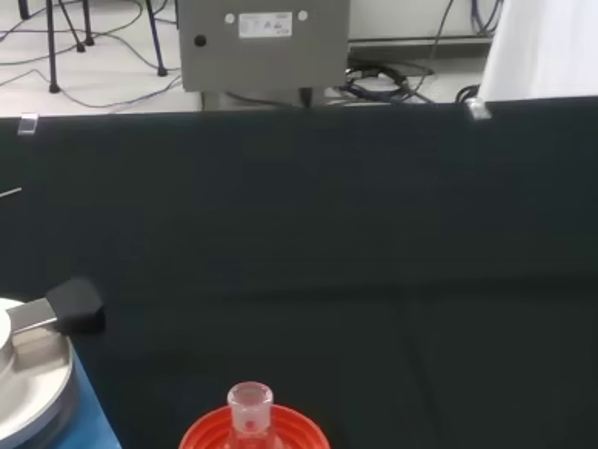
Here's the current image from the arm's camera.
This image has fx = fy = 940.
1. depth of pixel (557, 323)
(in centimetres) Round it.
76 cm
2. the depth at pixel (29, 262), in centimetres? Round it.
80 cm
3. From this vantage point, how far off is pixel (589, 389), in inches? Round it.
27 in
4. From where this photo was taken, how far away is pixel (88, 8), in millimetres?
2888 mm
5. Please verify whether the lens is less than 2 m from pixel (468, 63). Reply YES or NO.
NO
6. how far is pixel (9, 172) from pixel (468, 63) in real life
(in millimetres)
1991 mm
